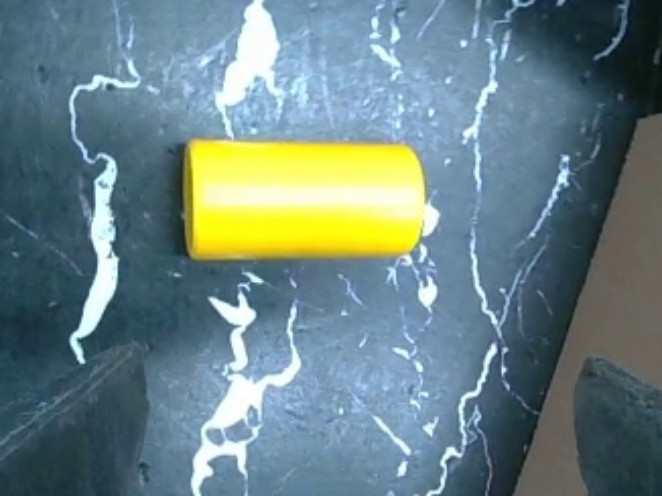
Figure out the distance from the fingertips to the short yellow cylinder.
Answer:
Distance from the claw tips to the short yellow cylinder is estimated at 5.9 cm.
